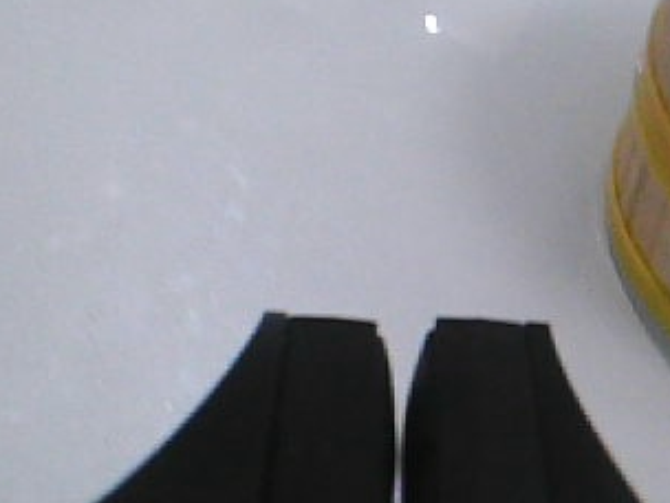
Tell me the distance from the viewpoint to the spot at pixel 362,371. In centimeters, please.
The camera is 10.5cm from the spot at pixel 362,371.
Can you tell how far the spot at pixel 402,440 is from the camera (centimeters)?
11.0cm from the camera.
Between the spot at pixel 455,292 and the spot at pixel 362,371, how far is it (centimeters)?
That's roughly 31.9cm.
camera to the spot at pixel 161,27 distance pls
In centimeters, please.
Maybe 52.4cm.
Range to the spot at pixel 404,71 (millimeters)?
Roughly 510mm from the viewpoint.
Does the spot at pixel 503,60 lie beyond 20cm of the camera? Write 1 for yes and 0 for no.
1
